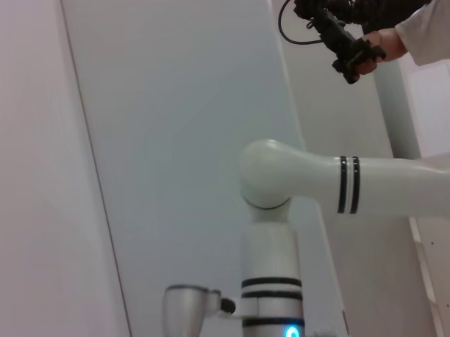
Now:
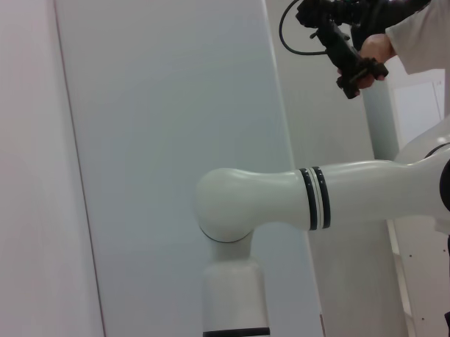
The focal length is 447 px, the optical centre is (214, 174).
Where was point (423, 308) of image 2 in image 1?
[447, 295]
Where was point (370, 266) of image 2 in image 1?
[392, 256]
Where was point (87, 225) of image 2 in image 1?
[108, 234]
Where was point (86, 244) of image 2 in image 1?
[109, 253]
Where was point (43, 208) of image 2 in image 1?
[66, 222]
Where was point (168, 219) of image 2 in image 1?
[186, 224]
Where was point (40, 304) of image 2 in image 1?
[68, 315]
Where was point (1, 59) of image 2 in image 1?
[16, 80]
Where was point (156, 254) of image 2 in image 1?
[177, 259]
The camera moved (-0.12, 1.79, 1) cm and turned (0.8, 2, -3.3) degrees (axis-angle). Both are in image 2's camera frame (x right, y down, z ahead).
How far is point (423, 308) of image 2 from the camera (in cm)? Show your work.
In image 1: (447, 295)
Lens distortion: small
Corrected for the turn = (447, 295) rotated by (-0.8, -2, 3.3) degrees = (421, 312)
Parallax in y = 312 − 308 = 4 px, too small to triangulate
Estimated depth ≈ 172.6 cm
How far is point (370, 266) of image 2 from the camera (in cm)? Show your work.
In image 1: (392, 256)
Lens distortion: small
Corrected for the turn = (392, 256) rotated by (-0.8, -2, 3.3) degrees = (370, 271)
Parallax in y = 271 − 266 = 5 px, too small to triangulate
Estimated depth ≈ 178.4 cm
